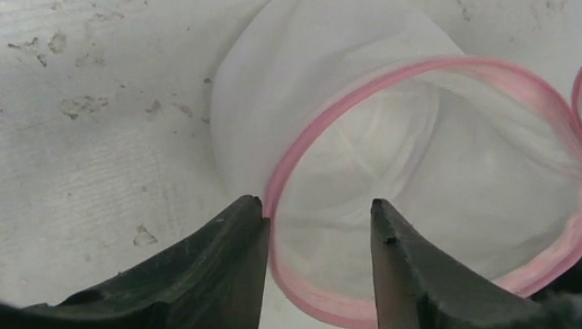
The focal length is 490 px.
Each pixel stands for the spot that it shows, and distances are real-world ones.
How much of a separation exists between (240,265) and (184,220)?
0.596ft

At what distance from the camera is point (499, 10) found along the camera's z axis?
37.5cm

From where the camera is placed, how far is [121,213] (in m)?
0.275

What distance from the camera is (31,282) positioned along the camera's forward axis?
0.262m

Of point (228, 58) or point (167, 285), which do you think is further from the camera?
point (228, 58)

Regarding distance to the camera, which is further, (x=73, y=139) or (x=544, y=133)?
(x=73, y=139)

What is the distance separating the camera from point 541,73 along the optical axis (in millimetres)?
416

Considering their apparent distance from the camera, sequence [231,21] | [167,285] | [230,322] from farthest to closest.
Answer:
[231,21], [230,322], [167,285]

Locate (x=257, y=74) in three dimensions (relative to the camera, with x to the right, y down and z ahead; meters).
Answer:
(-0.018, -0.049, 0.268)

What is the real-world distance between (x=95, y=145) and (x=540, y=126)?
21.9cm

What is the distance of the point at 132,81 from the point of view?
0.262m

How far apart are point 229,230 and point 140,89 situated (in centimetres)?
17.5

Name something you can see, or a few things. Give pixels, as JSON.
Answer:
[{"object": "laundry bag", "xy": [308, 44]}]

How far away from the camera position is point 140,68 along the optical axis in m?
0.263

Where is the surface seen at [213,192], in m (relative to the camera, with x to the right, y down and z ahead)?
(-0.045, 0.016, 0.297)

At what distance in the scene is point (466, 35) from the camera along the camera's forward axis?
1.196 ft

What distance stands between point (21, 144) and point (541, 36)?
0.397 m

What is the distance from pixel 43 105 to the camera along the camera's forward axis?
0.246 m
